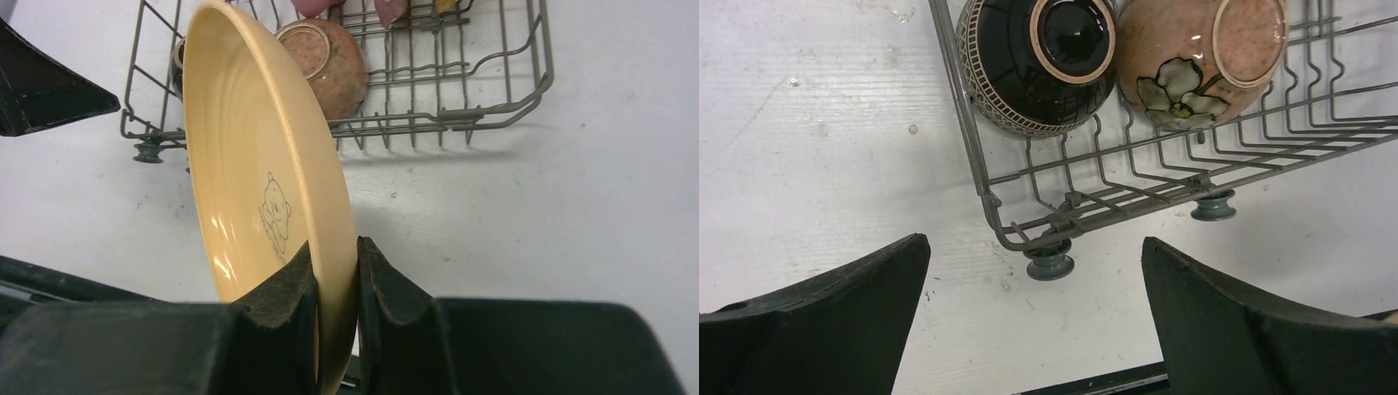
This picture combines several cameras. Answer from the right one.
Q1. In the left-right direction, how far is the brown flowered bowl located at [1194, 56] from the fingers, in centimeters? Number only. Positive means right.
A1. +9.9

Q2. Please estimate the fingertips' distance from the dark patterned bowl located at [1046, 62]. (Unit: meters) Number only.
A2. 0.103

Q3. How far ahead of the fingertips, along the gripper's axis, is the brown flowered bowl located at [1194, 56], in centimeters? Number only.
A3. 13.8

